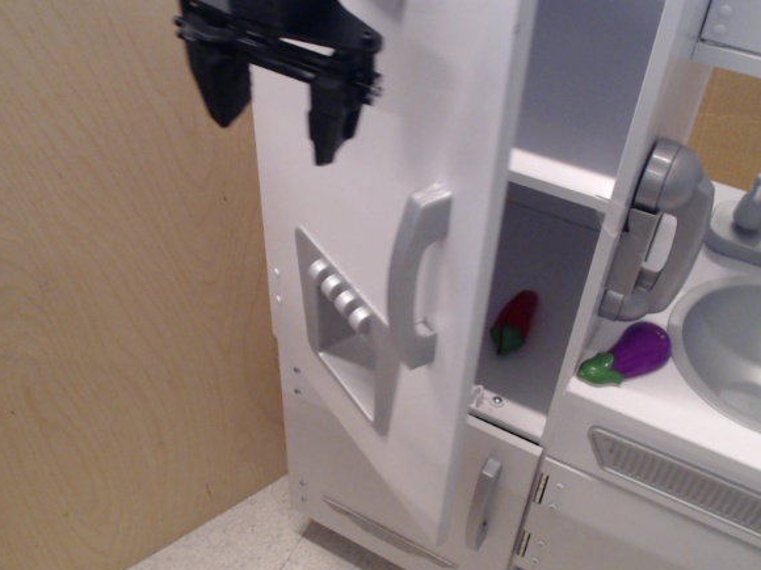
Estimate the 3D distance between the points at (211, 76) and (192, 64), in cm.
1.1
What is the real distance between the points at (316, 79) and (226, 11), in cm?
4.7
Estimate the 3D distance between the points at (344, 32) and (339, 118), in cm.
3.6
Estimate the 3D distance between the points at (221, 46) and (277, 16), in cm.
4.9
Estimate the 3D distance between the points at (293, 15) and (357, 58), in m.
0.03
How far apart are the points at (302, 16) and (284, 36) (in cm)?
1.3
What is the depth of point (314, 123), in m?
0.35
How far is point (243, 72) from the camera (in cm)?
38.1
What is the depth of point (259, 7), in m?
0.32
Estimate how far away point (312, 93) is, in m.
0.33
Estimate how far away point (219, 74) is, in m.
0.36
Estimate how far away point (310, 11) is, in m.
0.33
